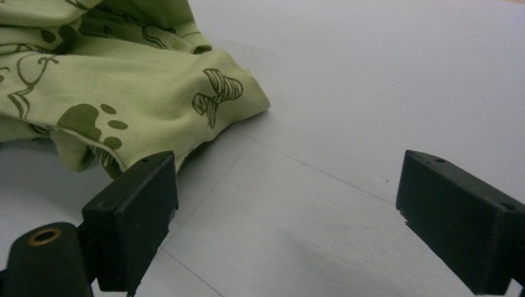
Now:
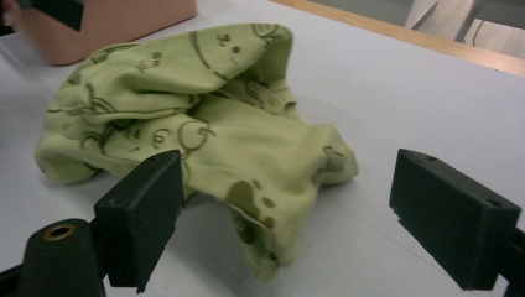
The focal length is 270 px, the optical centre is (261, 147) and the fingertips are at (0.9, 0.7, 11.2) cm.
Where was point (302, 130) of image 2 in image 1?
[191, 60]
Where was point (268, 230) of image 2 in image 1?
[112, 152]
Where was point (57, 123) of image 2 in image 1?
out of view
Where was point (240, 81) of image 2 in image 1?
[134, 25]
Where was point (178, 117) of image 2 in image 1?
[21, 54]
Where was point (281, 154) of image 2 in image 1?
[153, 81]
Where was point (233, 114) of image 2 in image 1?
[110, 52]
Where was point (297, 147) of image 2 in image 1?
[177, 74]
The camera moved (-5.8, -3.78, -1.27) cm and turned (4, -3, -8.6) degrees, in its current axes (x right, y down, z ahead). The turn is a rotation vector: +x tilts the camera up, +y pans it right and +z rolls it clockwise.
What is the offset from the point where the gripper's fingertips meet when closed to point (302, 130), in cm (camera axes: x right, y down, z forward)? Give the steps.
In image 1: (191, 60)
Lens distortion: small
With the camera's turn undone = (191, 60) rotated by (-4, 3, 8.6) degrees = (219, 73)
Shift in x = 219 - 302 = -83 px
Pixels from centre = 219 - 261 = -42 px
Depth = (focal length * move right - pixels from centre * move ahead) / shift = (270 * (-5.8) - (-42) * (-1.27)) / (-83) = (-1566 - 53.34) / (-83) = -1619.34 / (-83) = 19.5 cm
Right of the camera = (x - centre x) * depth / focal length = (302 - 261) * 19.5 / 270 = 3.0 cm
Down from the camera = (y - centre y) * depth / focal length = (130 - 147) * 19.5 / 270 = -1.2 cm
Offset = (right, down, depth) - fingertips = (3.0, -1.2, 19.5) - (0.9, 0.7, 11.2) = (2.1, -1.9, 8.3) cm
Is that point where the fingertips would close? no
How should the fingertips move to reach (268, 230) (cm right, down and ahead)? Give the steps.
In image 1: (112, 152)
Lens distortion: small
With the camera's turn undone = (112, 152) rotated by (-4, 3, 8.6) degrees = (129, 150)
Shift in x = 129 - 268 = -139 px
Pixels from centre = 129 - 261 = -132 px
Depth = (focal length * move right - pixels from centre * move ahead) / shift = (270 * (-5.8) - (-132) * (-1.27)) / (-139) = (-1566 - 167.64) / (-139) = -1733.64 / (-139) = 12.5 cm
Right of the camera = (x - centre x) * depth / focal length = (268 - 261) * 12.5 / 270 = 0.3 cm
Down from the camera = (y - centre y) * depth / focal length = (230 - 147) * 12.5 / 270 = 3.8 cm
Offset = (right, down, depth) - fingertips = (0.3, 3.8, 12.5) - (0.9, 0.7, 11.2) = (-0.6, 3.1, 1.3) cm
Is that point where the fingertips would close? no
